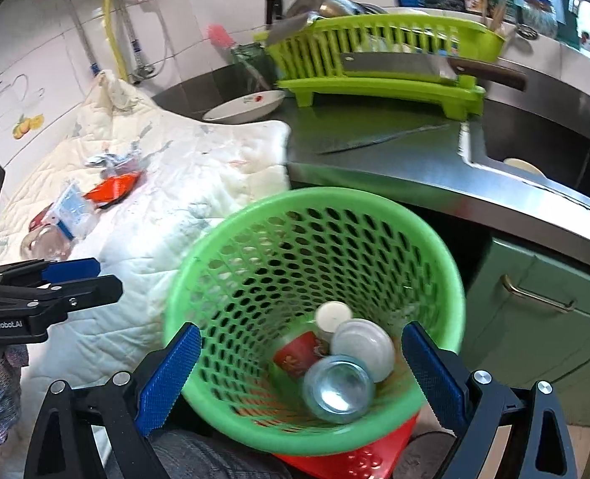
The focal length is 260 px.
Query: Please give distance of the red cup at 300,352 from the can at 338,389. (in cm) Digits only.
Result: 15.4
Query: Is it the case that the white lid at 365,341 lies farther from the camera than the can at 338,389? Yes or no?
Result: yes
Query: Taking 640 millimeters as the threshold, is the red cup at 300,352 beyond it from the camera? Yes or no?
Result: no
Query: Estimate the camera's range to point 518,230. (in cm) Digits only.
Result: 19.2
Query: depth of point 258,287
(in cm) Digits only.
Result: 35.8
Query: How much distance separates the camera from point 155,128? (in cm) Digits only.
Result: 48.8
